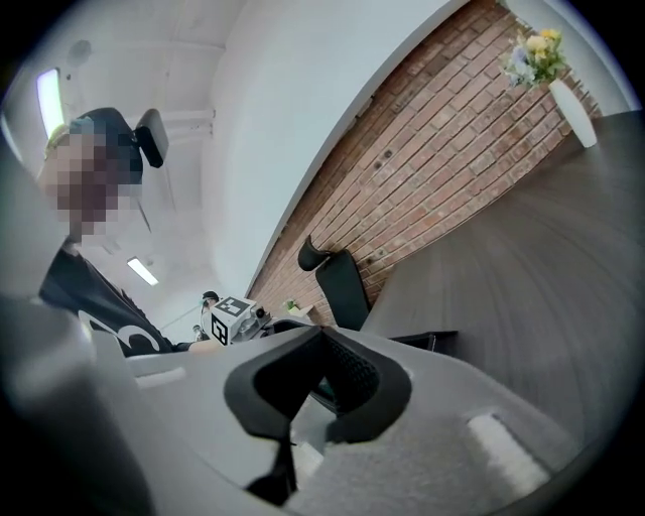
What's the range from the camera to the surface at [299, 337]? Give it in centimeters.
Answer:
9.3 centimeters
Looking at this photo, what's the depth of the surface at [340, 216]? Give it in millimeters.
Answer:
873 millimeters
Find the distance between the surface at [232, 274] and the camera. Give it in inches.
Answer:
96.5 inches
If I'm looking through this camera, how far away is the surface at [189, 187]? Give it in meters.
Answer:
1.723 meters
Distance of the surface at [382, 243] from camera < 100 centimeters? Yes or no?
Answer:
yes
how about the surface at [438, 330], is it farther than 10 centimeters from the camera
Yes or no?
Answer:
yes
